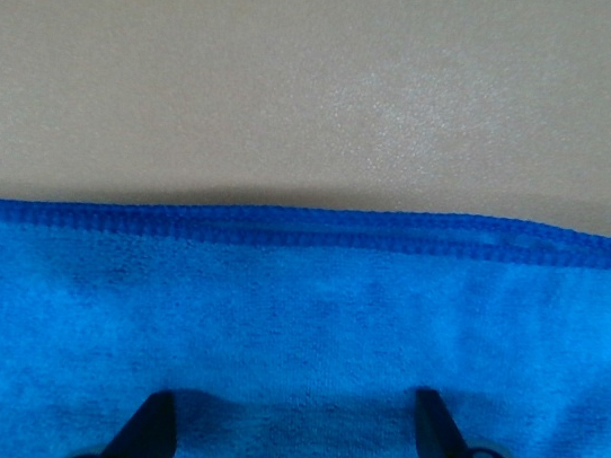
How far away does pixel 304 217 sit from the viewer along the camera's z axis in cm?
14.0

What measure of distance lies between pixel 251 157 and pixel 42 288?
0.080 meters

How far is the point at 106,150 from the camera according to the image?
0.141 metres

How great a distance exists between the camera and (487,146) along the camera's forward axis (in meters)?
0.136

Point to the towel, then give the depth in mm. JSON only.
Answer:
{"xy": [321, 310], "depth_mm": 143}

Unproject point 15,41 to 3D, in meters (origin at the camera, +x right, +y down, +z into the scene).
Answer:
(-0.088, -0.057, 0.138)

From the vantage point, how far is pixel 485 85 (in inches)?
5.27

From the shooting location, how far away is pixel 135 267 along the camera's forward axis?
0.142 metres

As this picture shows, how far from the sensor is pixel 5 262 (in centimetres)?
14.2

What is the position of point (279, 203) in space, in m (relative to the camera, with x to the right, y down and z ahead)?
(-0.008, -0.008, 0.141)

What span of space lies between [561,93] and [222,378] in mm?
143

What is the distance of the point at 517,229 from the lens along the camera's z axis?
138 millimetres

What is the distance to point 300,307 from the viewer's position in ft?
0.468

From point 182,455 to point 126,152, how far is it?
4.09 inches

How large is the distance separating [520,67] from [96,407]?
6.99 inches
